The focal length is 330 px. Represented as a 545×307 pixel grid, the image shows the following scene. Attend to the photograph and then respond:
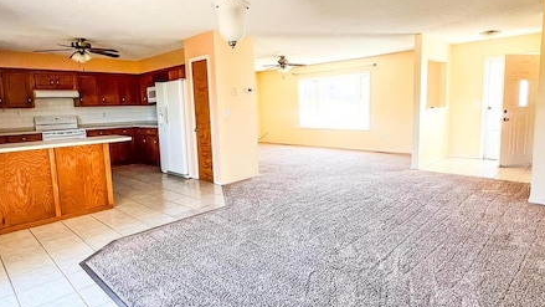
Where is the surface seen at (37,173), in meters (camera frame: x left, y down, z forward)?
(2.55, 0.21, 3.58)

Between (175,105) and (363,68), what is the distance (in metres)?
4.76

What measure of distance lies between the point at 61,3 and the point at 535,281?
4781 mm

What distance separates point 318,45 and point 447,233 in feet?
14.1

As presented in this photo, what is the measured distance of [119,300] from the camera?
7.12 ft

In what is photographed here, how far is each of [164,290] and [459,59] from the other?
22.7ft

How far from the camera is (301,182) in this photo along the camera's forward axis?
5260mm

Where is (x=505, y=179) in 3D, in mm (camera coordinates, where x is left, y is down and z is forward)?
(-3547, 394, 5047)

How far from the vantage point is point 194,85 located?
5353 millimetres

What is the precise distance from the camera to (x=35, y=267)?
264cm

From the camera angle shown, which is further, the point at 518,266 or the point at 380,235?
the point at 380,235

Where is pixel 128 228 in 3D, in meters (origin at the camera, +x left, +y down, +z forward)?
(1.51, 0.78, 3.46)

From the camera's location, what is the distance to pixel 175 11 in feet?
12.6

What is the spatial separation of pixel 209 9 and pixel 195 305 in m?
3.12

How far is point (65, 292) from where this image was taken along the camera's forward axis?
2278mm

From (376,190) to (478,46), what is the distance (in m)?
4.10

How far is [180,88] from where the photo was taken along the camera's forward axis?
18.0 feet

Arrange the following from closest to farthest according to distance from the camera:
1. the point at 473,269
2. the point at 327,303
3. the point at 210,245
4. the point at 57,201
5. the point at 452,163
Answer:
the point at 327,303, the point at 473,269, the point at 210,245, the point at 57,201, the point at 452,163

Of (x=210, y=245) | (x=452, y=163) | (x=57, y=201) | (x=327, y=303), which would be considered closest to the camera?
(x=327, y=303)

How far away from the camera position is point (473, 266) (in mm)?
2452

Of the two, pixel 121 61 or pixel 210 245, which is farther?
pixel 121 61

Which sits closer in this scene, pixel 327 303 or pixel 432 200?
pixel 327 303

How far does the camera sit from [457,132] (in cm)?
693
